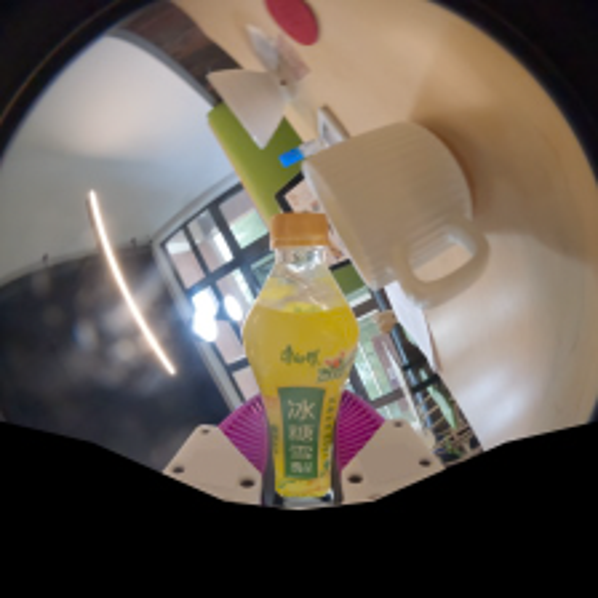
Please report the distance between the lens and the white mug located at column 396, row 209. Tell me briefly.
Close to 8.7 centimeters.
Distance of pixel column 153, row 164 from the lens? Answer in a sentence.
It's roughly 146.7 centimeters from the lens.
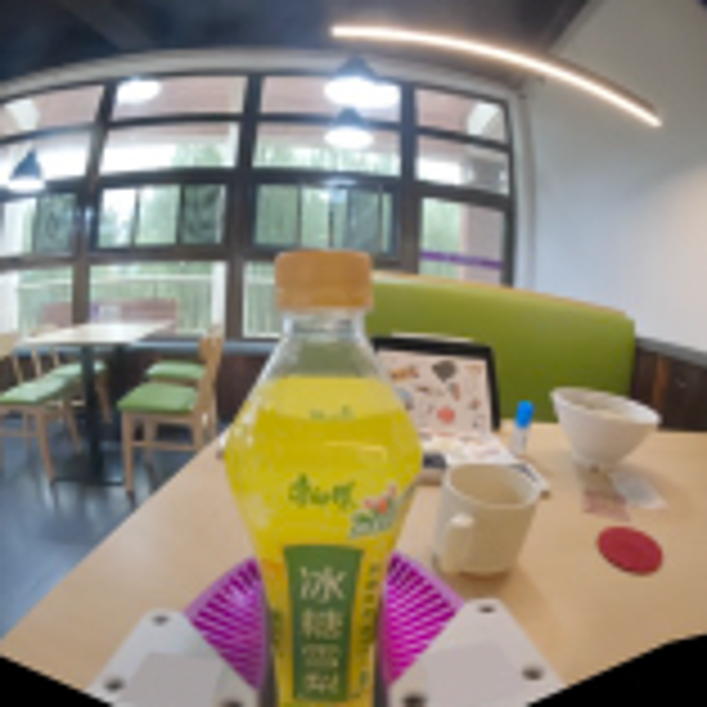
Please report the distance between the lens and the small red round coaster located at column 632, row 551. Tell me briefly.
Close to 28.8 centimeters.
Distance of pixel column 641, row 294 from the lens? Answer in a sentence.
It's roughly 158.8 centimeters from the lens.
